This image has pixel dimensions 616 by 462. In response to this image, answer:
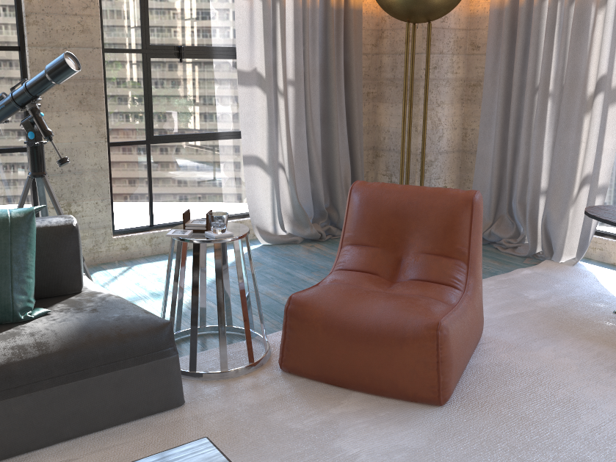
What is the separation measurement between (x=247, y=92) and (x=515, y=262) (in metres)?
2.27

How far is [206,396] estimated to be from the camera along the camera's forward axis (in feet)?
8.83

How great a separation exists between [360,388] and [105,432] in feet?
3.35

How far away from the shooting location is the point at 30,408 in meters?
2.26

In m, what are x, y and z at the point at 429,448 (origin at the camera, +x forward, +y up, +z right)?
(2.35, -0.78, 0.44)

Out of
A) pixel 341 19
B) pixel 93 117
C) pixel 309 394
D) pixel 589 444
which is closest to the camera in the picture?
pixel 589 444

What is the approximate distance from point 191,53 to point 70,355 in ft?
9.41

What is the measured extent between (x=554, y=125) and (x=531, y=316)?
161cm

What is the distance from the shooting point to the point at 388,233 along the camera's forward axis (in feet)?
10.5

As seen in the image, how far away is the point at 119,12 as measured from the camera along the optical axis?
4283 mm

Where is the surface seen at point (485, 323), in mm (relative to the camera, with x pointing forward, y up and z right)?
(3491, -492, 945)

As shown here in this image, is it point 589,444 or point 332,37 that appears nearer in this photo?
point 589,444

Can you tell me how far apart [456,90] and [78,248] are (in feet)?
12.0

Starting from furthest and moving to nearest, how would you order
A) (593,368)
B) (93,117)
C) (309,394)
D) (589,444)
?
(93,117) > (593,368) > (309,394) > (589,444)

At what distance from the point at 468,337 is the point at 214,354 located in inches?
46.1

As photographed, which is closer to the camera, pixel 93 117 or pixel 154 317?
pixel 154 317

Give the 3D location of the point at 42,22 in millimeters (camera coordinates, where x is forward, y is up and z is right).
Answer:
(3959, 1285, -1638)

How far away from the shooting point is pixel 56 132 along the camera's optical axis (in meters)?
4.15

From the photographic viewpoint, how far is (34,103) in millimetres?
3452

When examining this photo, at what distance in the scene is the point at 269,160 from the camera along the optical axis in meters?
4.86

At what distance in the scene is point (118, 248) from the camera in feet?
14.9

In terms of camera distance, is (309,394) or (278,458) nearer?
(278,458)

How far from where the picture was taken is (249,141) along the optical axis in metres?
4.84
